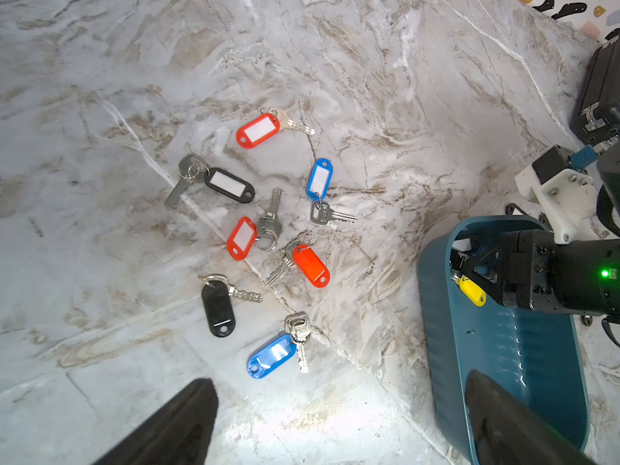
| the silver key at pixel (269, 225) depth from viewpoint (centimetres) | 26 |
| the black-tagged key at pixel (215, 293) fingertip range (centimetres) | 18 |
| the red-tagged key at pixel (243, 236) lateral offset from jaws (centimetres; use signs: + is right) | -9 |
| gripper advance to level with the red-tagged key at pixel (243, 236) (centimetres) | 15 |
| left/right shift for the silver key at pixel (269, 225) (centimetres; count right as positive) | -7 |
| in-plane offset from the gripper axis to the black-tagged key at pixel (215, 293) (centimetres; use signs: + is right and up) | -11, -6 |
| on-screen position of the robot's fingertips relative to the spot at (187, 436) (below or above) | above |
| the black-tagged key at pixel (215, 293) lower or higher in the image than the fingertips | higher |
